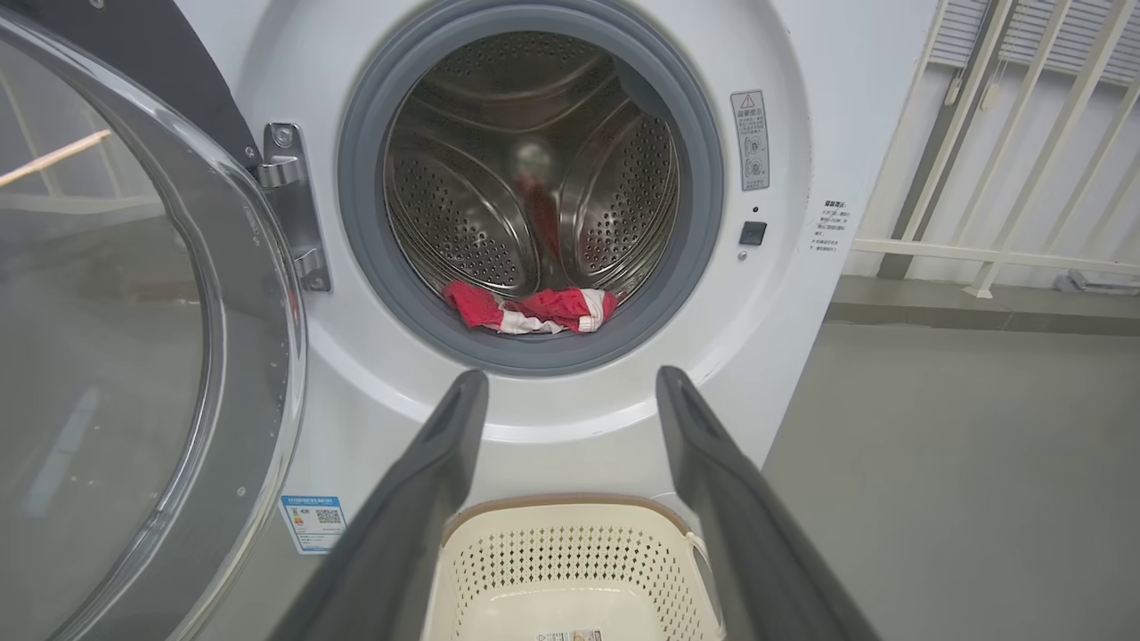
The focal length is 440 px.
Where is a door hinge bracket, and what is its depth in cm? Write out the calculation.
Location: (290, 204)
Endpoints: (271, 123), (305, 288)
Apparent span = sqrt((305 - 271)**2 + (288 - 123)**2) = 168 px
Physical span ~ 13.7 cm
Depth = focal length * physical span / apparent span = 440 * 13.7 / 168 = 35.9 cm
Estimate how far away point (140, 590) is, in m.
0.228
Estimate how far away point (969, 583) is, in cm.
62.6
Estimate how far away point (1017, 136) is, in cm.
126.2
